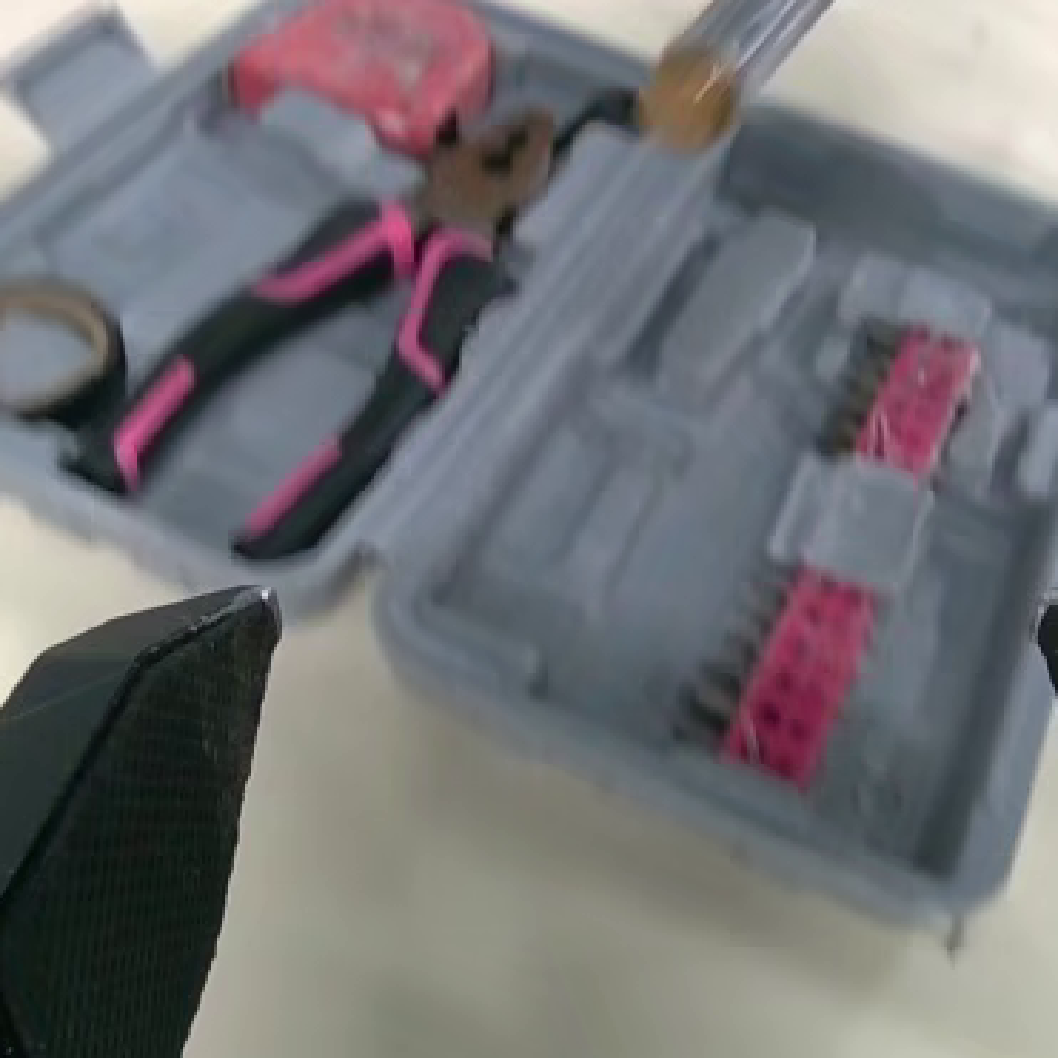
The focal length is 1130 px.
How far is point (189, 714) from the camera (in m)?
0.081
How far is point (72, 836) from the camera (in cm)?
6.3
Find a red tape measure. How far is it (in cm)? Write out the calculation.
Pixel: (357, 44)
Opposite edges: (270, 32), (488, 88)
Size in the image = √((488 − 270)² + (88 − 32)²) = 225 px
Actual size ≈ 6.1 cm
Distance = focal length × actual size ÷ size in the image = 1130 × 6.1 ÷ 225 = 30.6 cm
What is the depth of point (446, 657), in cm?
19.8
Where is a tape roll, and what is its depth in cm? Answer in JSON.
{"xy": [18, 343], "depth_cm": 24.3}
